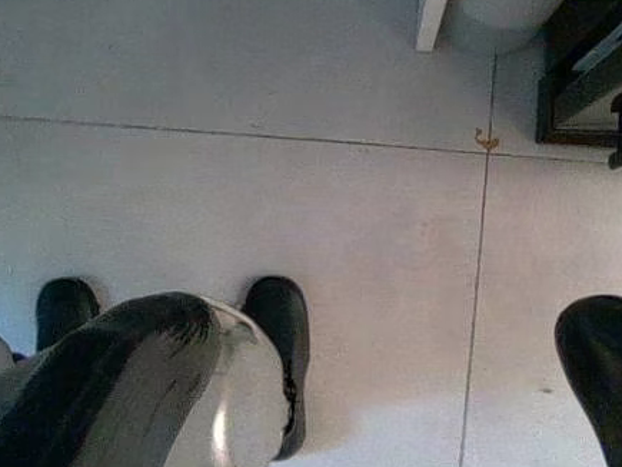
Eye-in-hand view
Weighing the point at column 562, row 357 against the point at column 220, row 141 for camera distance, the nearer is the point at column 562, row 357.
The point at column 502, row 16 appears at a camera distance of 530 millimeters.
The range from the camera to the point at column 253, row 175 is 660 millimeters.
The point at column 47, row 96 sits 679 millimeters from the camera.
